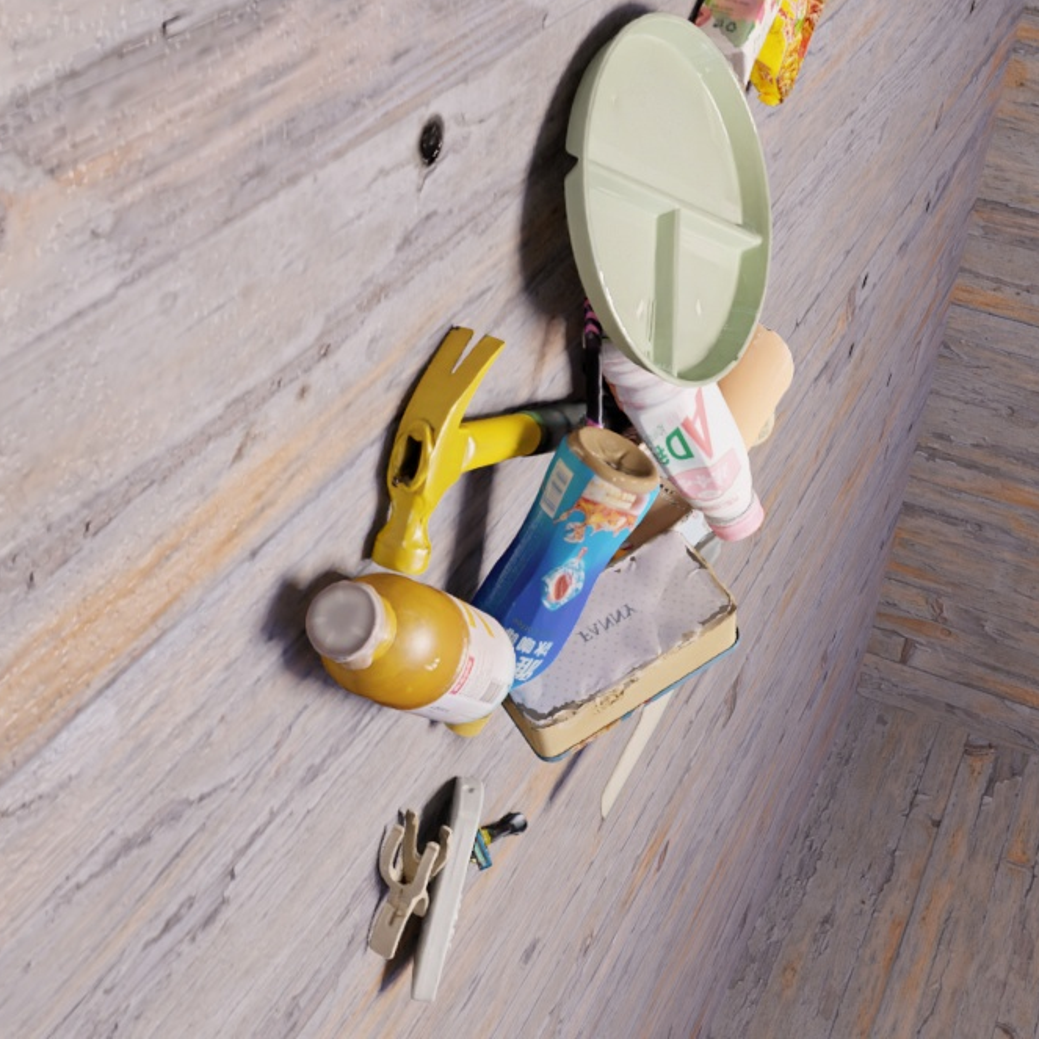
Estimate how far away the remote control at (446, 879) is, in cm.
98.5
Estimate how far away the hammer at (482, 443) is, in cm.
87.3
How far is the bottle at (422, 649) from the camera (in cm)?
76.1
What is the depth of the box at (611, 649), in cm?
98.4
